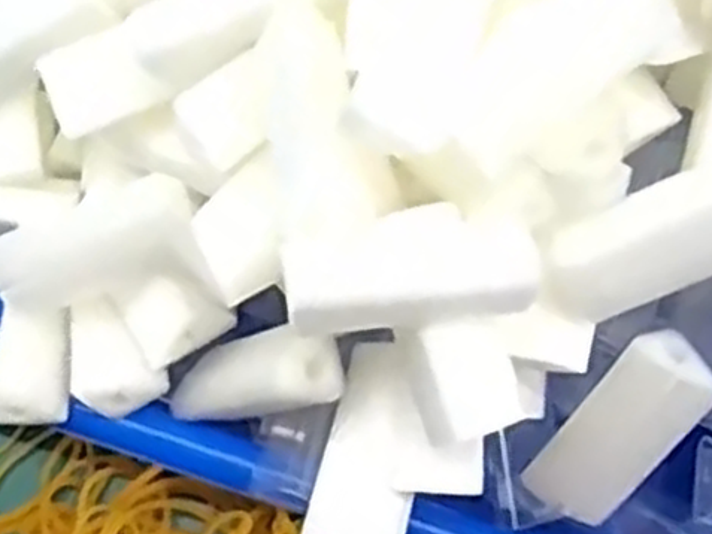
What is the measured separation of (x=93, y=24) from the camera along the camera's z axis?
0.222 meters

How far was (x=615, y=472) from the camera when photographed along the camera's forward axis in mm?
230

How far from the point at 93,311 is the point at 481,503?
0.100 meters

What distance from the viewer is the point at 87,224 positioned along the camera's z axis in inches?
8.69

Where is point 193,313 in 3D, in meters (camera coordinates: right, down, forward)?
(-0.035, 0.010, 0.227)

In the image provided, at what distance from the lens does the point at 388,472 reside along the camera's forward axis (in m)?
0.218

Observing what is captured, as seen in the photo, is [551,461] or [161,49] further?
[551,461]

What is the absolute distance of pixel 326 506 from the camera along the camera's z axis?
0.221m

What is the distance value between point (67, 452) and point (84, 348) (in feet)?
0.162

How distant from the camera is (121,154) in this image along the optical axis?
236 millimetres

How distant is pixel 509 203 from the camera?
0.667ft

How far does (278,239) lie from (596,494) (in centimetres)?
9.5

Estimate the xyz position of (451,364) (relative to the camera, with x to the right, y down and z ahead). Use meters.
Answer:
(0.018, 0.018, 0.201)

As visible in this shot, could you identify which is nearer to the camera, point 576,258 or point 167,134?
point 576,258

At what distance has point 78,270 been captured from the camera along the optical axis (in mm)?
227

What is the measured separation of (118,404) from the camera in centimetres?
23.7

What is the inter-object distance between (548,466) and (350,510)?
0.150 ft

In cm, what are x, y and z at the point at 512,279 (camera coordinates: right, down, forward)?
(2.8, 0.2, 18.7)

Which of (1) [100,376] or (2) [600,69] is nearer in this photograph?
(2) [600,69]
